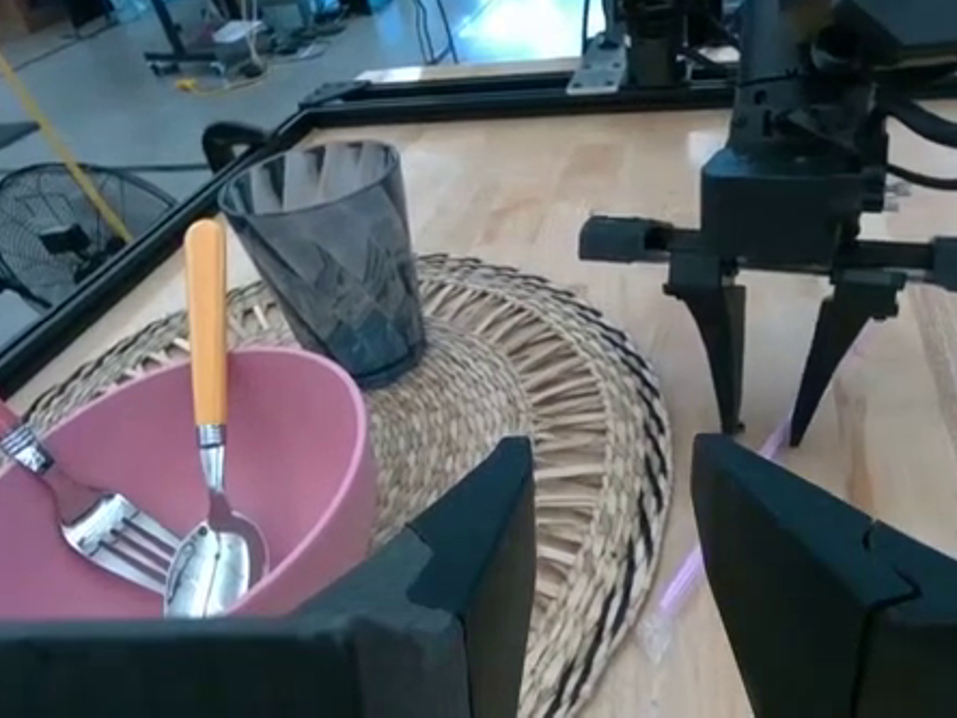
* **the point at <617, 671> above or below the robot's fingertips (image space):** below
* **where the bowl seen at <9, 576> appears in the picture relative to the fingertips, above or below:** below
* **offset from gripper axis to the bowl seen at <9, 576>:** left 20.7 centimetres / down 11.4 centimetres
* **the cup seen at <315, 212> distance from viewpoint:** 31.5 centimetres
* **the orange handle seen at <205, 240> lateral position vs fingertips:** left 16.3 centimetres
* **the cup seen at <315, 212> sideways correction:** left 11.5 centimetres
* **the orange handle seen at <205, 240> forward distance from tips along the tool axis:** 21.0 centimetres
